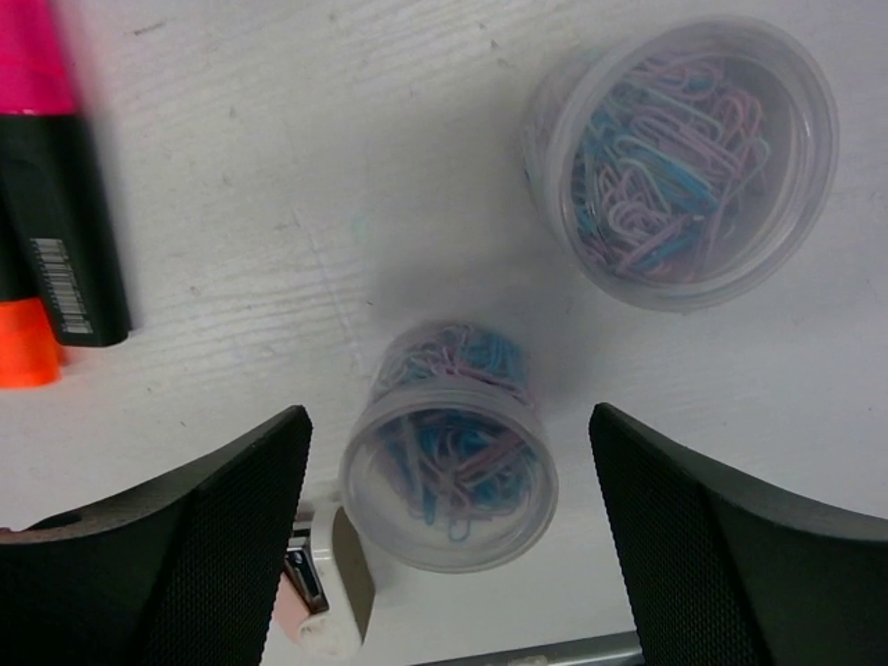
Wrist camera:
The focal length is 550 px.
In the camera image, which side of the pink cap located at 35,83 is the hand on: right or left?
[1] left
[2] right
[2] right
In this photo, which way must the pink cap located at 35,83 travel vertically to reach the orange highlighter located at 29,347: up or down?
[1] down
[2] up
[1] down
From the camera's viewpoint, is the orange highlighter located at 29,347 to the left of the gripper?
[1] Yes
[2] No
[1] Yes
